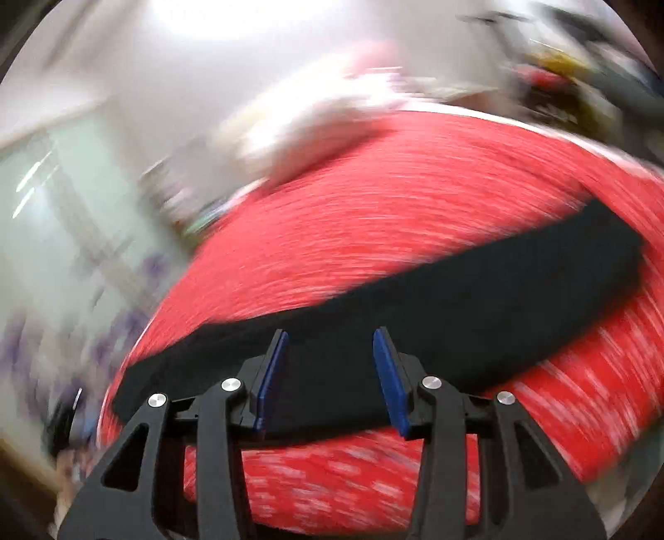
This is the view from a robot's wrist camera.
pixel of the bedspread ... (415, 200)
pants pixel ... (457, 308)
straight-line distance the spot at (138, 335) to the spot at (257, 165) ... 57 in
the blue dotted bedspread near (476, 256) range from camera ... can't see any blue dotted bedspread
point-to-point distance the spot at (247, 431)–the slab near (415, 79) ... not in view
